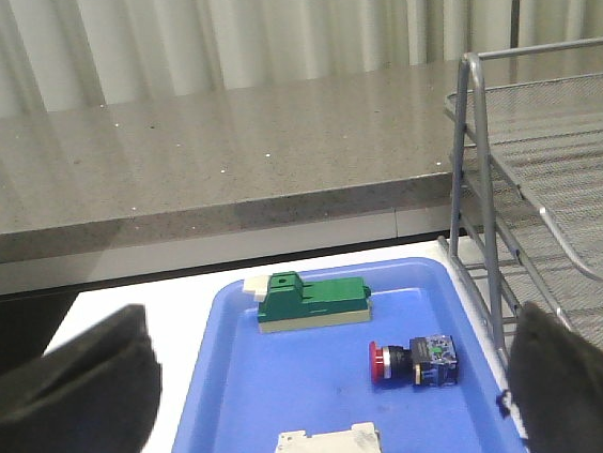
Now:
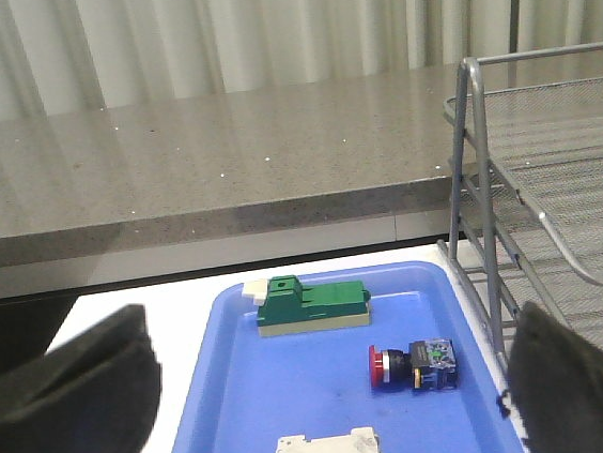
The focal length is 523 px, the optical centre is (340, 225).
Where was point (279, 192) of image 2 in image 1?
[280, 188]
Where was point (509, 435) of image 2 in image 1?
[510, 433]
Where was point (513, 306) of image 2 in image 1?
[514, 303]
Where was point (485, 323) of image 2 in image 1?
[486, 320]
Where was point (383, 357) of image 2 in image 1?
[383, 353]
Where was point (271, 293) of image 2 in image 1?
[271, 290]
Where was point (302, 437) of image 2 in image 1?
[302, 432]
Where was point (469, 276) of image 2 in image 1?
[470, 273]
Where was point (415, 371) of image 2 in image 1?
[416, 367]
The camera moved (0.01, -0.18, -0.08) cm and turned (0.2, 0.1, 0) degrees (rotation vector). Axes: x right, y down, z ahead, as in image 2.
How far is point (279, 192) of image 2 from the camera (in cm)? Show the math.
Match in image 1: (280, 188)
Lens distortion: small
With the camera's turn undone = (280, 188) rotated by (-0.2, -0.1, 0) degrees = (279, 190)
Parallax in y = 190 - 192 = -2 px, too small to triangulate
Depth by eye ≈ 66.2 cm
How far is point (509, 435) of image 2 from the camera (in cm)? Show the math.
Match in image 1: (510, 433)
Lens distortion: small
With the camera's turn undone = (510, 433) rotated by (-0.2, -0.1, 0) degrees = (509, 435)
Parallax in x = 509 - 509 = 0 px, too small to triangulate
Depth by eye ≈ 38.4 cm
